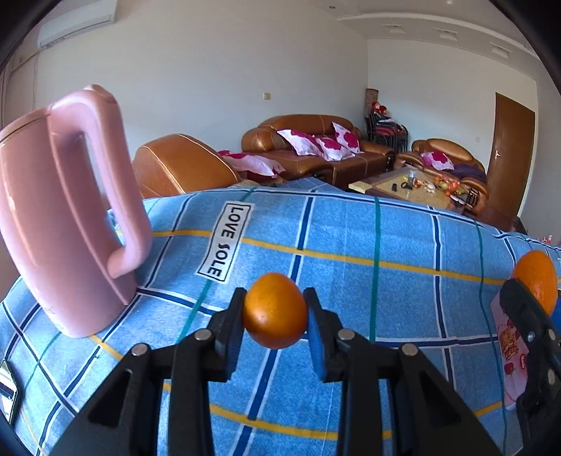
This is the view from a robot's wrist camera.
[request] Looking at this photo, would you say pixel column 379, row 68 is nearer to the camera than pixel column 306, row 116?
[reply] Nope
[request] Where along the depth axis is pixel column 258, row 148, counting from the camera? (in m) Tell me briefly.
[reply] I'd say 2.03 m.
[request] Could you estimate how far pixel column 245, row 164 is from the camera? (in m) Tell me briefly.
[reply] Looks like 1.21 m.
